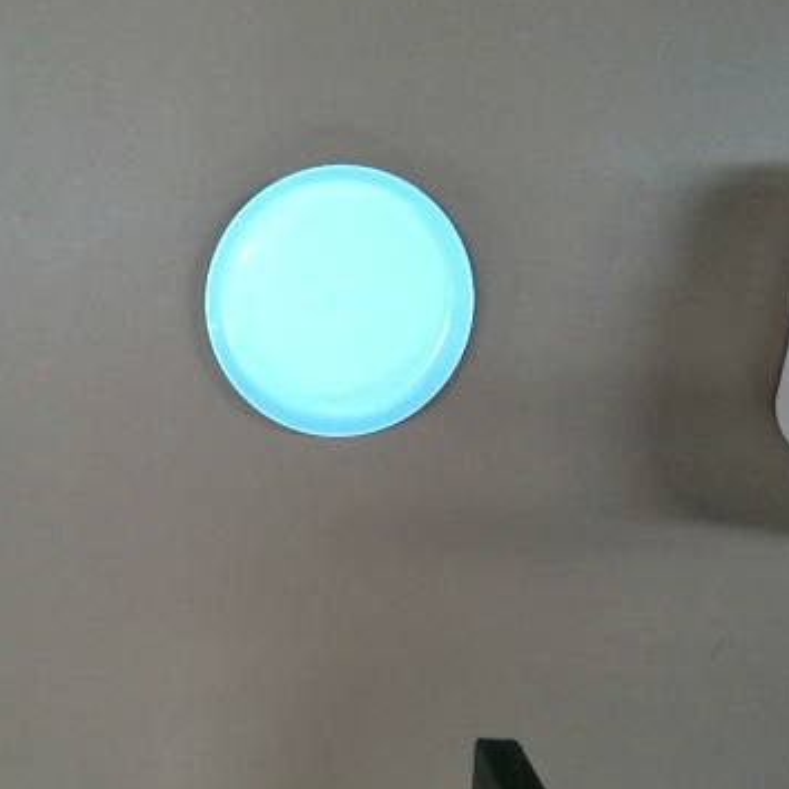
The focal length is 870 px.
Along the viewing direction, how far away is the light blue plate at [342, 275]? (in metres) 0.608 metres
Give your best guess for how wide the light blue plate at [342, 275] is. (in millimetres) 186 millimetres
